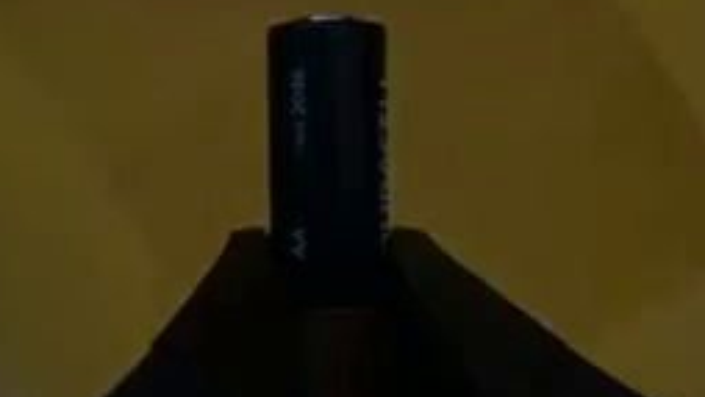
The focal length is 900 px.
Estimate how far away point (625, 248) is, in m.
0.184
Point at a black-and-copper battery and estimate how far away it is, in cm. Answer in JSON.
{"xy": [326, 51], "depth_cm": 9.6}
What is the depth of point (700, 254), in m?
0.183
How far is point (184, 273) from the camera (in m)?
0.193
